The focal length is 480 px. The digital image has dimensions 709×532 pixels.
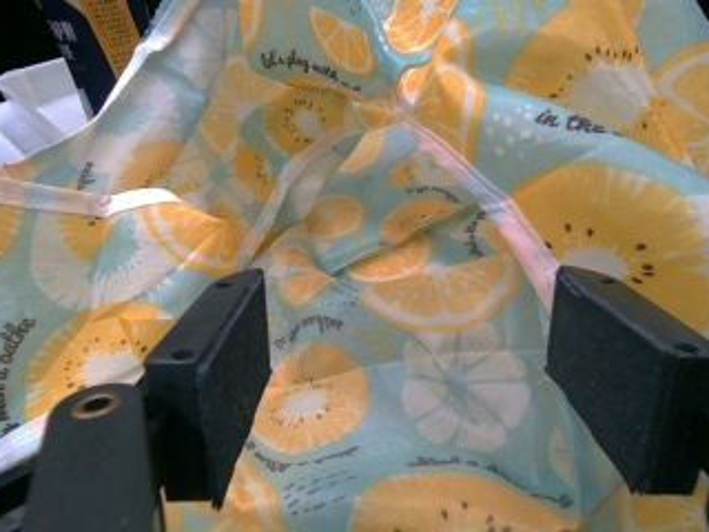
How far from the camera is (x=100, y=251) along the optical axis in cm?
16.0

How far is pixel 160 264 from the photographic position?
0.532 ft

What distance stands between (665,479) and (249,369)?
0.228 ft

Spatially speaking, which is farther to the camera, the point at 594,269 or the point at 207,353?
the point at 594,269

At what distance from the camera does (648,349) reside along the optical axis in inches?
2.65

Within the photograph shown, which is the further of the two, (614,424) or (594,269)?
(594,269)

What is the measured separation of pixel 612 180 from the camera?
3.76 inches

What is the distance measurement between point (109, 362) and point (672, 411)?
13.5 centimetres

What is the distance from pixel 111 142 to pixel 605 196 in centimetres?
16.0

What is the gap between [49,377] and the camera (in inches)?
5.47

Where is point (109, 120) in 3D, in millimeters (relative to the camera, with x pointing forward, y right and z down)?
(173, -87, -52)

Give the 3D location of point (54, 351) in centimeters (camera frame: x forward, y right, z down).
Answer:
(14.5, -8.9, 2.5)

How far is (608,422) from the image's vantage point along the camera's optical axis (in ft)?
0.256

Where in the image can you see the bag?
(399, 222)

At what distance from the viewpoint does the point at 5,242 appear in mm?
133

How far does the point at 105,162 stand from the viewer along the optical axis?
0.171 meters

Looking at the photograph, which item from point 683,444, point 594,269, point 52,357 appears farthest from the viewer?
point 52,357

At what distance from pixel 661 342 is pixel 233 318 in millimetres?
66
